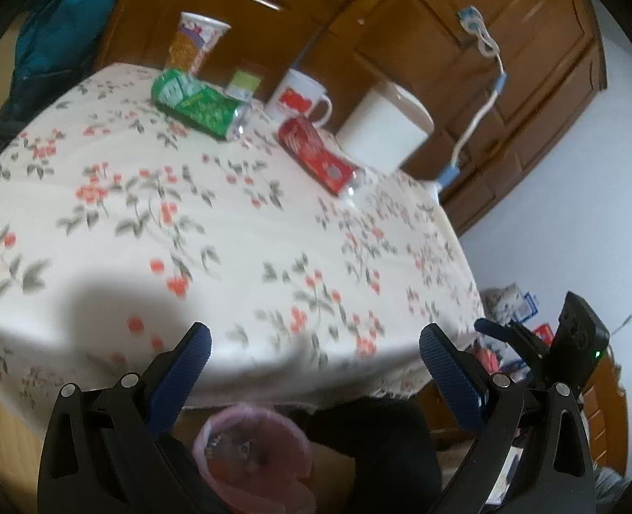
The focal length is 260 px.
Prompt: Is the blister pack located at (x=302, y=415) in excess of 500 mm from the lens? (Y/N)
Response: not visible

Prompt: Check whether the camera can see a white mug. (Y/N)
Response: Y

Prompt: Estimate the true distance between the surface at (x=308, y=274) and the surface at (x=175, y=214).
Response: around 135 mm

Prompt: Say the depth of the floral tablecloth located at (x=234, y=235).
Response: around 222 mm

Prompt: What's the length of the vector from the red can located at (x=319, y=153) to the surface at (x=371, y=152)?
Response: around 254 mm

